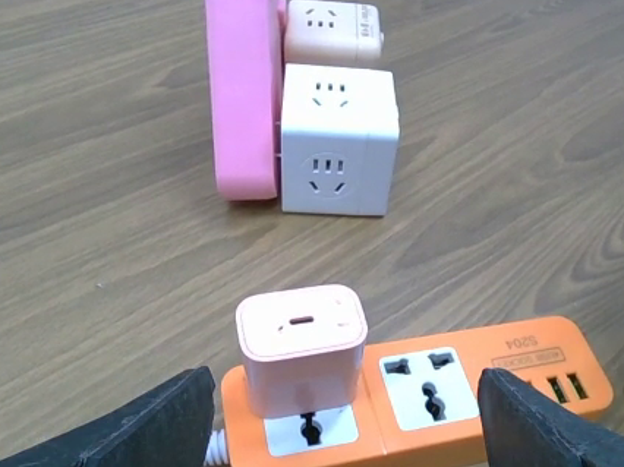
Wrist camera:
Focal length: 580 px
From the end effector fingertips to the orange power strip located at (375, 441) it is 7 centimetres.
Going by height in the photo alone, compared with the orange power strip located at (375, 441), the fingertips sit higher.
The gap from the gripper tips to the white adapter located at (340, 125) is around 17 centimetres.
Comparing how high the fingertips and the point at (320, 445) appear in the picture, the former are higher.
